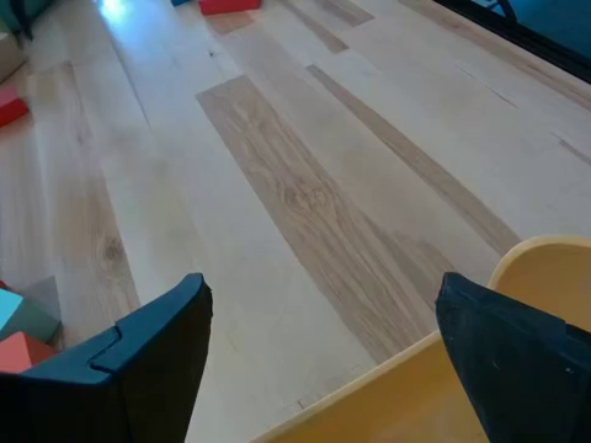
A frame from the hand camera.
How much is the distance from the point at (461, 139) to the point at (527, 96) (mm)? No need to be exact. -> 65 mm
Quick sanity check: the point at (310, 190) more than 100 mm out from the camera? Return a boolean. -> True
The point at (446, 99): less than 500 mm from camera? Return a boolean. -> True
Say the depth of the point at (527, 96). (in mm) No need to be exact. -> 279 mm
